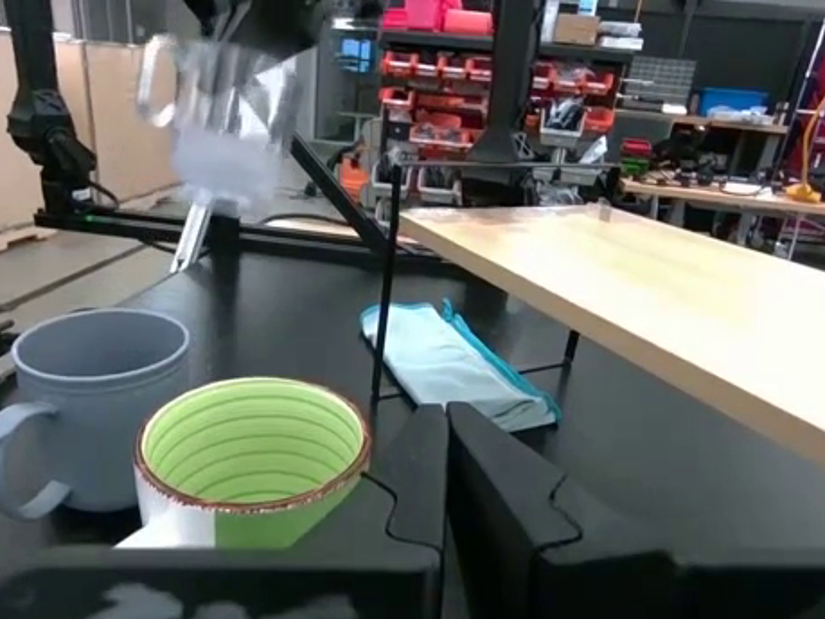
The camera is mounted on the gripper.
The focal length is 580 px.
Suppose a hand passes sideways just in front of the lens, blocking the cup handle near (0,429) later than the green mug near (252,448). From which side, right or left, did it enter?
Right.
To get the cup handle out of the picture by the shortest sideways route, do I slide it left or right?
Left.
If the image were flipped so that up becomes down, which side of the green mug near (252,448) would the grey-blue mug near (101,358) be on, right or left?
Left.
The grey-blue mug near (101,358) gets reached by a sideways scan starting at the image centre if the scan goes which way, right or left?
Left.
